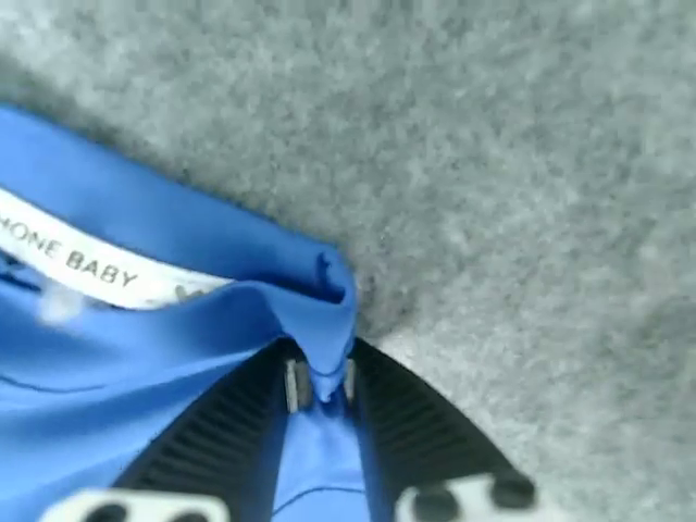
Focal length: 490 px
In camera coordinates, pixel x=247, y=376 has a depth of 11.1 cm.
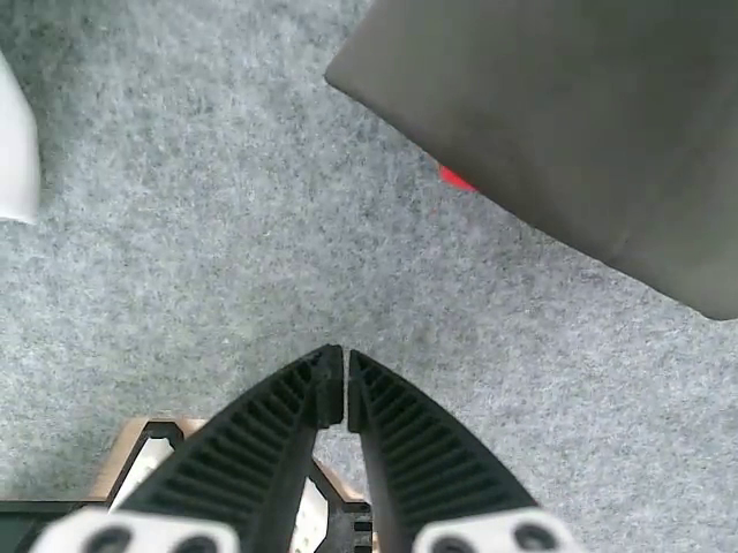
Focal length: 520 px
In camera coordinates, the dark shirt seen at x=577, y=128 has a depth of 14.6 cm.
